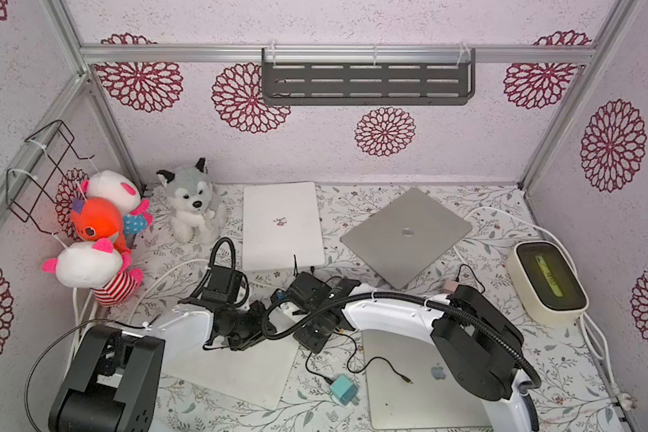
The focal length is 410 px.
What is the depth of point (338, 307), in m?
0.661
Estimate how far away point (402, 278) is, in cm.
102.8
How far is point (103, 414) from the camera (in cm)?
44.7
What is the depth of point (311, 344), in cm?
82.7
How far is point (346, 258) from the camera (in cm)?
107.3
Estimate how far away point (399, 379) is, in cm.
85.9
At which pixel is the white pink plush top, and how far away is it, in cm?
(113, 185), 95.2 cm
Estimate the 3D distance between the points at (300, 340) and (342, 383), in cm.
13.0
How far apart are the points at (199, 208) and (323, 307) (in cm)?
45.2
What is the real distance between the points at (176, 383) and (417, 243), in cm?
67.6
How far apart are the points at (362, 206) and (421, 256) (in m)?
0.229
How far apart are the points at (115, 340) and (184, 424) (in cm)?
40.4
